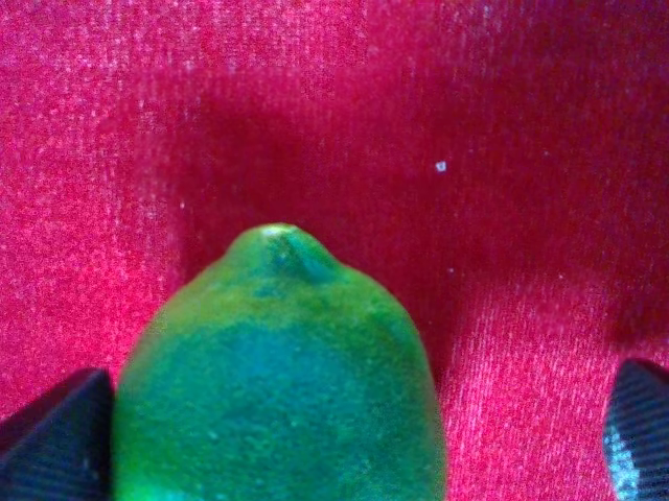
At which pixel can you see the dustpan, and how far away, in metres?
not in view
How far away does the spot at pixel (286, 219) sit from the point where this was shot, in metres? Round it. Number only.
0.14
